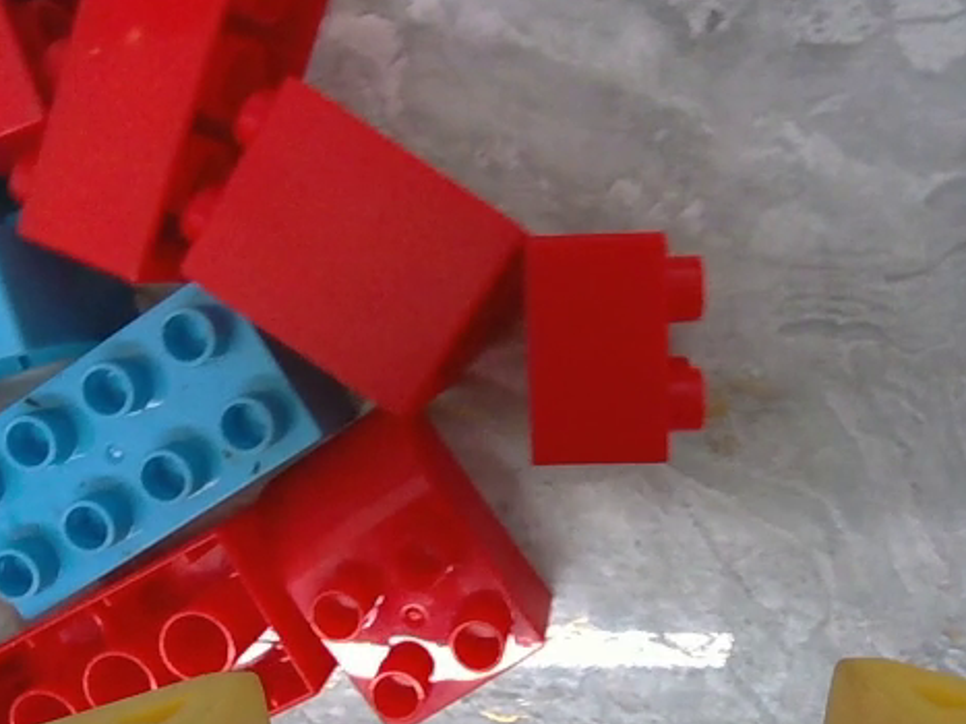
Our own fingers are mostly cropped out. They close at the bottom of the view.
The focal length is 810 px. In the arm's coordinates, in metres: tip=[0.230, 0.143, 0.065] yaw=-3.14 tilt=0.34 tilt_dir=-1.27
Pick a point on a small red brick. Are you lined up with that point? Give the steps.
Small red brick: pixel (598, 348)
Spot straight below the gripper: (576, 559)
Offset right in the picture ≈ 0.006 m
Offset up in the picture ≈ 0.041 m
Picture right, in the arm's axes = (cos(yaw), sin(yaw)) = (cos(-3.14), sin(-3.14)) = (-1.000, -0.002)
Picture up, in the arm's axes = (-sin(yaw), cos(yaw)) = (0.002, -1.000)
Move = offset right · picture right + offset up · picture up = 0.006 · (-1.000, -0.002) + 0.041 · (0.002, -1.000) = (-0.006, -0.041) m
New position = tip + move = (0.230, 0.143) + (-0.006, -0.041) = (0.224, 0.102) m
Length of the move = √((-0.006)² + (-0.041)²) = 0.041 m
Lined up (within 0.02 m)? 0.041 ≥ 0.02, so no
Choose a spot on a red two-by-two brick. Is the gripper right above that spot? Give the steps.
Red two-by-two brick: pixel (402, 594)
Spot straight below the gripper: (576, 559)
Offset right in the picture ≈ -0.027 m
Offset up in the picture ≈ 0.000 m
Picture right, in the arm's axes = (cos(yaw), sin(yaw)) = (cos(-3.14), sin(-3.14)) = (-1.000, -0.002)
Picture up, in the arm's axes = (-sin(yaw), cos(yaw)) = (0.002, -1.000)
Move = offset right · picture right + offset up · picture up = -0.027 · (-1.000, -0.002) + 0.000 · (0.002, -1.000) = (0.027, 0.000) m
New position = tip + move = (0.230, 0.143) + (0.027, 0.000) = (0.257, 0.143) m
Length of the move = √(0.027² + 0.000²) = 0.027 m
Lined up (within 0.02 m)? 0.027 ≥ 0.02, so no
